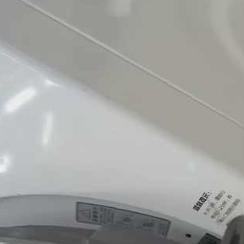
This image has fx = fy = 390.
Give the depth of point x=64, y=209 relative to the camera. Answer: I'd estimate 293 millimeters.
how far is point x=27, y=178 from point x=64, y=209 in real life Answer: Approximately 32 millimeters.
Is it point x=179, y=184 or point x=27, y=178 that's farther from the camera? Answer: That's point x=27, y=178.
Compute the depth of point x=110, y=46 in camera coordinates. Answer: Its depth is about 266 millimeters.
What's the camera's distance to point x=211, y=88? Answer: Point x=211, y=88 sits about 273 millimeters away.
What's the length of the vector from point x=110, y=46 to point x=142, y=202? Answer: Straight line: 102 millimeters.
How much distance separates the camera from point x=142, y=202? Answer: Point x=142, y=202 sits about 263 millimeters away.
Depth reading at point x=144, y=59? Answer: That's 268 millimeters.
